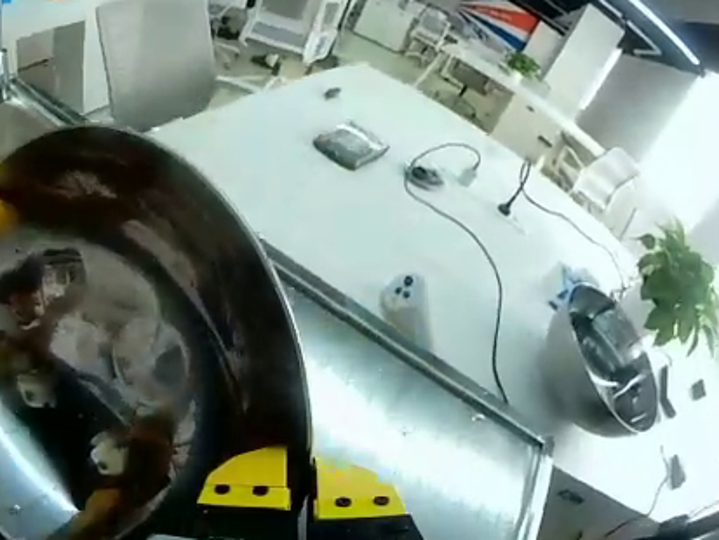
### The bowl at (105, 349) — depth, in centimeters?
12.5cm

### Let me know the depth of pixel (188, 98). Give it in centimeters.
102.3cm

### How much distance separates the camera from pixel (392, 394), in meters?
0.372m

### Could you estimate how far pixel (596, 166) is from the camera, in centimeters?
229.3cm

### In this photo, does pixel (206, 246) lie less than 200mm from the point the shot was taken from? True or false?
true

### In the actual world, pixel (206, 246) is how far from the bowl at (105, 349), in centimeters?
7.2cm

